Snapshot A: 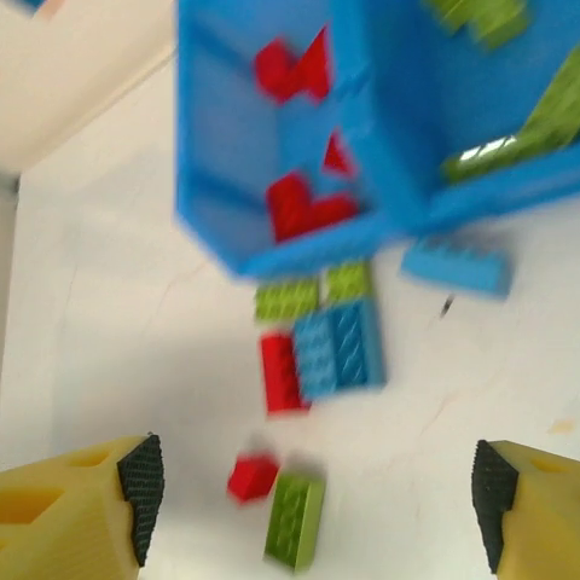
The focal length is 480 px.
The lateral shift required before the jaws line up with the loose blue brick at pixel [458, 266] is 8.7 cm right.
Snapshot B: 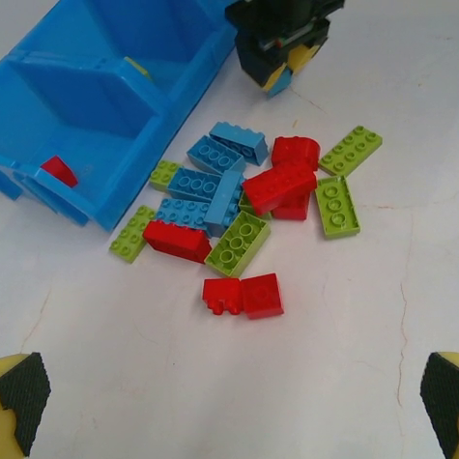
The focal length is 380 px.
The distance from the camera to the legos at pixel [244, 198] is 38.3 cm.
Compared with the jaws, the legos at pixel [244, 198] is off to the right.
